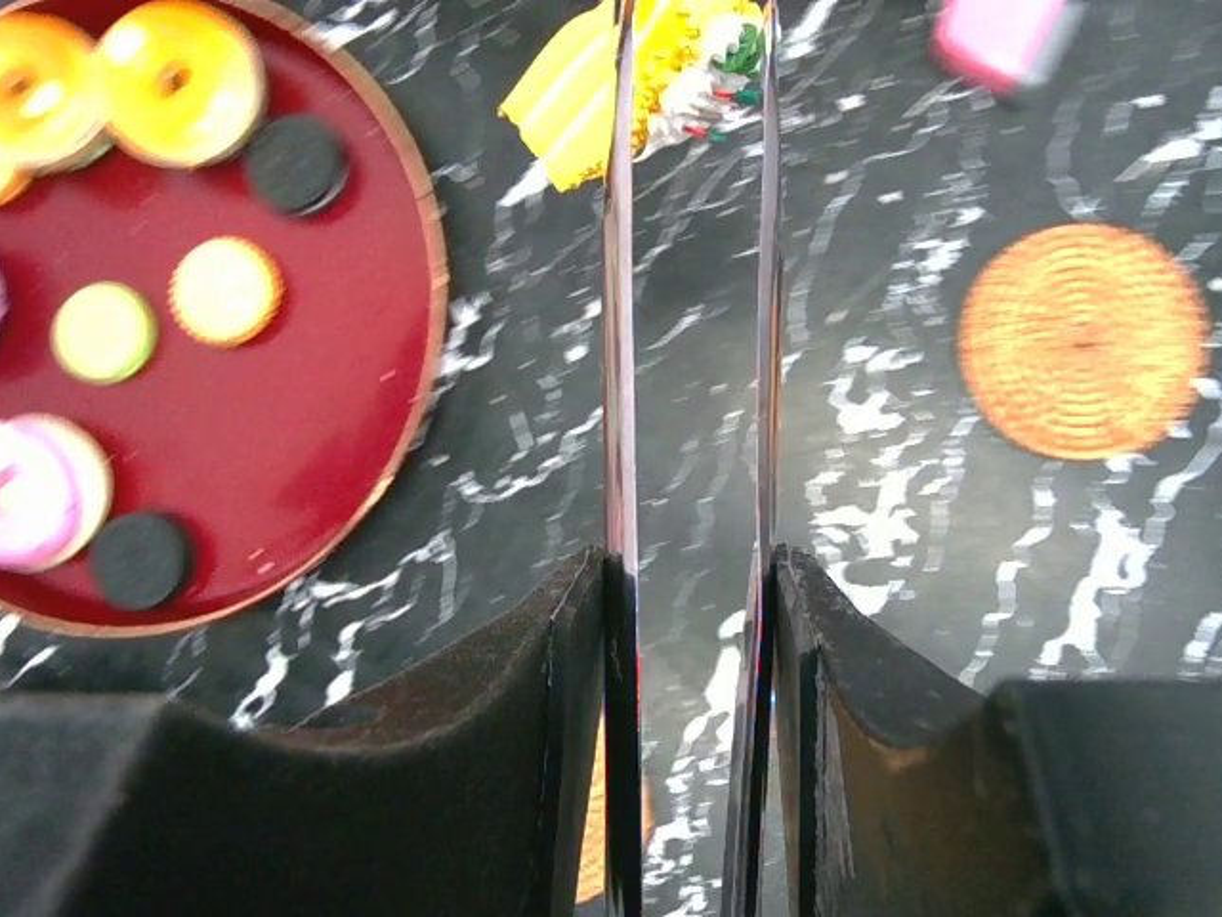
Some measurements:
Q1. Swinging the camera left or right would put the pink toy donut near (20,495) farther from the centre of view. Which is it?
A1. right

Q2. If a robot sorting these two by position mixed up its rule and ordered them left-to-right instead of right-to-left, which comes first, the orange cookie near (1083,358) or the pink toy donut?
A2. the pink toy donut

Q3. Suppose the lens faces north horizontally: is the orange cookie more to the west or east of the image centre?
A3. east

